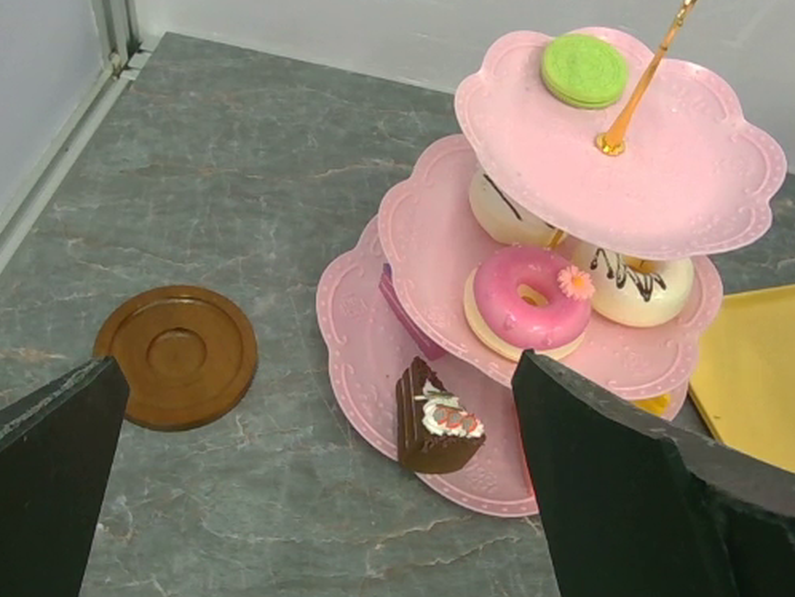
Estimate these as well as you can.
If a pan meant to centre the pink donut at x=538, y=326 went the wrong way, which edge of the view would the pink donut drift toward, right or left?
Right

Viewing this photo on a small screen that starts at the top and scrolls down, which of the green macaron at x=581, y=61 or the pink donut comes into view last?
The pink donut

Which vertical line of a 3x3 composition grid lies farther from the pink donut: left or right?
Left

Reading the image from its top edge downward, does the green macaron come before the pink donut?
Yes

